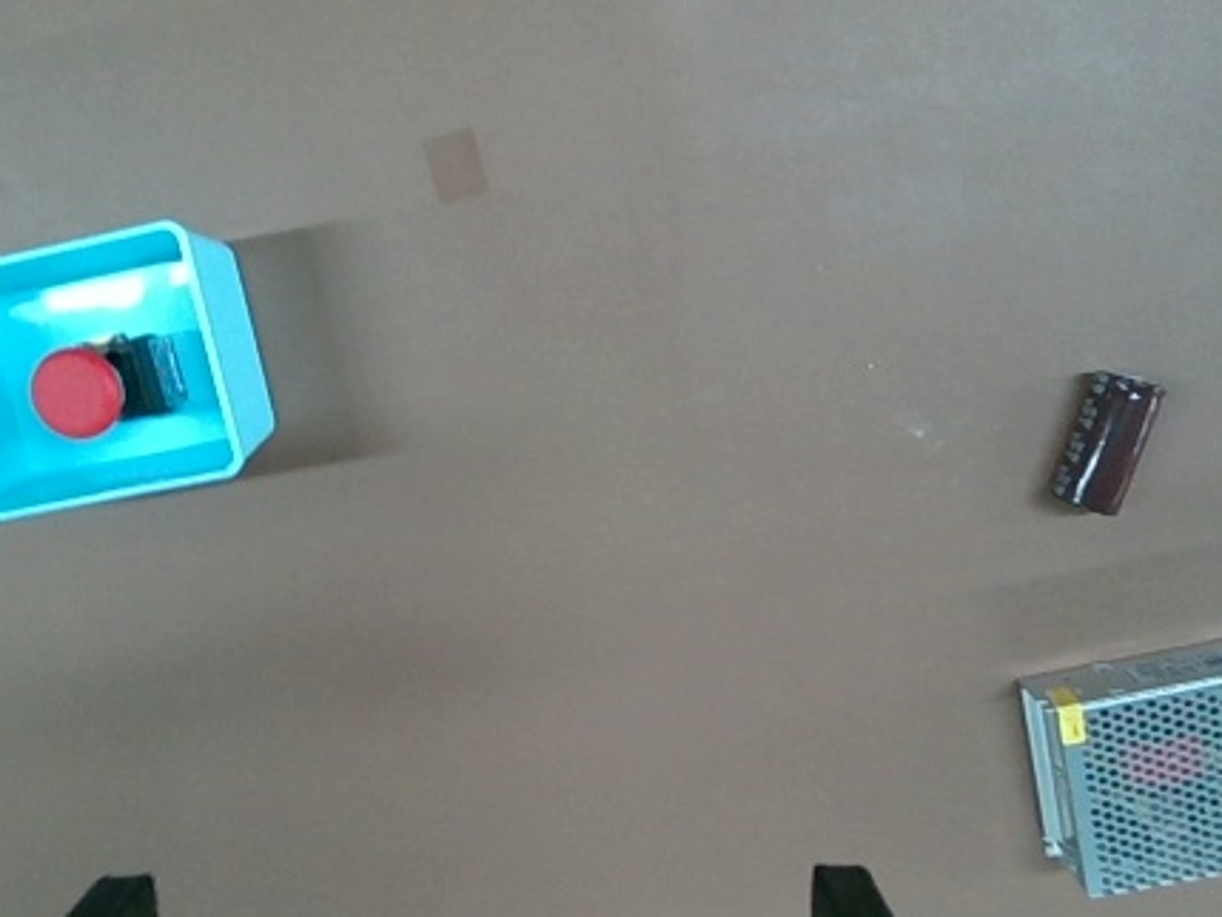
Input: Planning a pinch grasp on the red button: how wide is it, in millimetres? Tell me briefly.
Output: 38 millimeters
Input: In this picture, how far from the camera is the red button, in millimetres? Tell me briefly.
Output: 453 millimeters from the camera.
